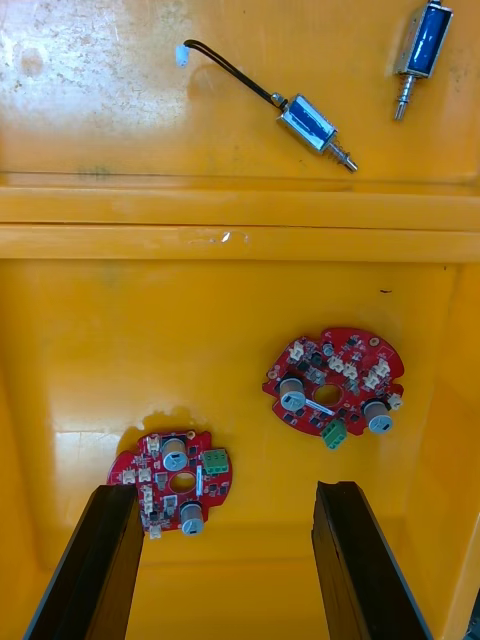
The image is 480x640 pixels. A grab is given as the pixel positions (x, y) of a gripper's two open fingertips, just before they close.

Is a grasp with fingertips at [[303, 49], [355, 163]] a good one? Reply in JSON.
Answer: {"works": false, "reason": "slips"}

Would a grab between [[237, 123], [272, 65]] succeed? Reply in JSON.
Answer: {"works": false, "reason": "misses"}

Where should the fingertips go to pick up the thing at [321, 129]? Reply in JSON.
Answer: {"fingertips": [[293, 163], [336, 104]]}

